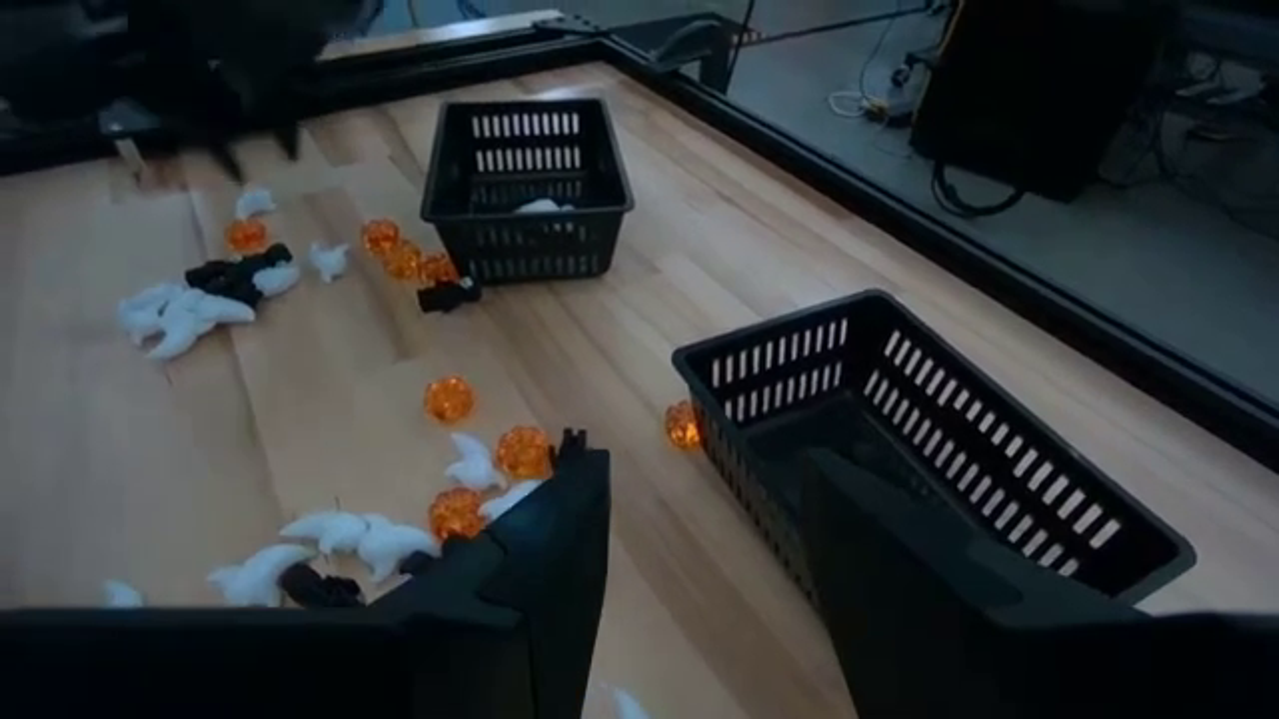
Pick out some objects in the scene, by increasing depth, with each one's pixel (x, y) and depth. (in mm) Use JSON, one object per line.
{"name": "white ghost figurine", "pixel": [254, 582], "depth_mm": 236}
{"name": "white ghost figurine", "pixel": [386, 544], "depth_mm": 248}
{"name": "white ghost figurine", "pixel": [332, 532], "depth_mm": 251}
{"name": "white ghost figurine", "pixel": [474, 470], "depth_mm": 275}
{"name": "black plastic basket", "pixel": [860, 378], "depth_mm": 317}
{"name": "white ghost figurine", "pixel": [190, 314], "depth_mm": 343}
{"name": "white ghost figurine", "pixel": [138, 314], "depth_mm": 343}
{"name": "black plastic figurine", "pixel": [228, 278], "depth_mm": 361}
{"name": "black plastic figurine", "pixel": [444, 296], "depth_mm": 364}
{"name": "white ghost figurine", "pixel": [274, 280], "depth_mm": 366}
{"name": "white ghost figurine", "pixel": [330, 264], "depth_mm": 381}
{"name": "black plastic basket", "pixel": [514, 190], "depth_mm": 444}

